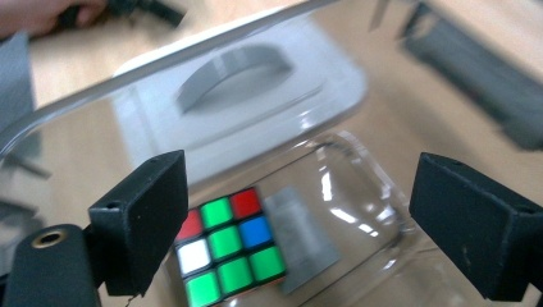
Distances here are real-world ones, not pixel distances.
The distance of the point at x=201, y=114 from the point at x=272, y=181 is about 10.2 centimeters.
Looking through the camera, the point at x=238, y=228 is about 16.6 centimeters away.
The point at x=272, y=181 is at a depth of 24.4 centimeters.
